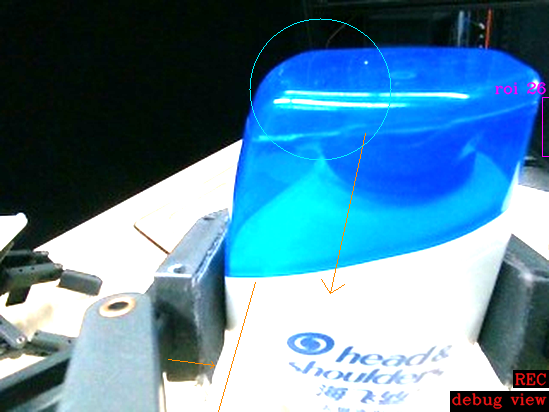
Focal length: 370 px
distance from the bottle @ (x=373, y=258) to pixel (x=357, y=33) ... 149.6 cm
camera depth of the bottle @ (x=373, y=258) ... 6.2 cm
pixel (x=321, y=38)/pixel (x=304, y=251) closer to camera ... pixel (x=304, y=251)
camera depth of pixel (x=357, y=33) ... 137.3 cm
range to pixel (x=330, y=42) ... 130.6 cm
